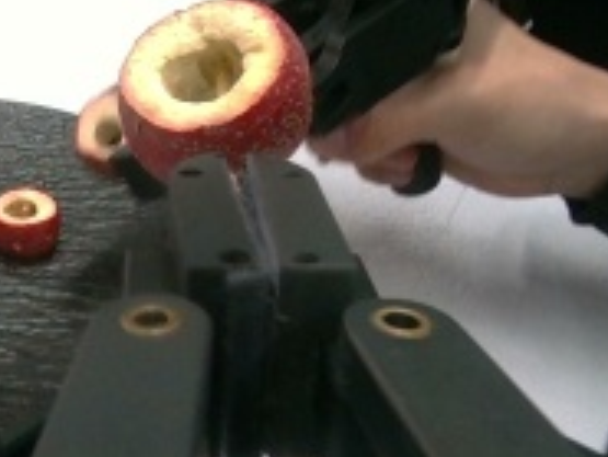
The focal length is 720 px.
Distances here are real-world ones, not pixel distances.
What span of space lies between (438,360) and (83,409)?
0.121ft

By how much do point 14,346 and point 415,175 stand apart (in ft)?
0.587

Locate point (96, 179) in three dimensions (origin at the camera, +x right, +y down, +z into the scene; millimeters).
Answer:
(-92, -22, 308)

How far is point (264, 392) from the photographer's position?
0.305 feet

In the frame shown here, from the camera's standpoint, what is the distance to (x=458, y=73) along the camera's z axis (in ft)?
0.910

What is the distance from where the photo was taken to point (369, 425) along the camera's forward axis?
76 millimetres

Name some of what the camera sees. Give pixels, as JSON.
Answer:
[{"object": "cored red fruit", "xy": [215, 83]}]

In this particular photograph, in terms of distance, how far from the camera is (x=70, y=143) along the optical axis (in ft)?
1.045

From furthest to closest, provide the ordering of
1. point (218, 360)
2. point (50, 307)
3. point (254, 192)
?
point (50, 307)
point (254, 192)
point (218, 360)

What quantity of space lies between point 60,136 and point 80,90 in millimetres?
95

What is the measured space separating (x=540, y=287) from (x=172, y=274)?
0.976 ft

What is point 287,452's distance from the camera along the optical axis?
96mm

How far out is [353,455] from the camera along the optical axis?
0.085m

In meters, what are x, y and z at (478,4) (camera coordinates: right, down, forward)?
(0.059, -0.078, 0.270)

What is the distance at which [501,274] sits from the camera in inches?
14.29

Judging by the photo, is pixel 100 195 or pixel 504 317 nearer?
pixel 100 195

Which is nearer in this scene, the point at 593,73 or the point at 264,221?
the point at 264,221

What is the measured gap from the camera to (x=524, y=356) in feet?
1.037
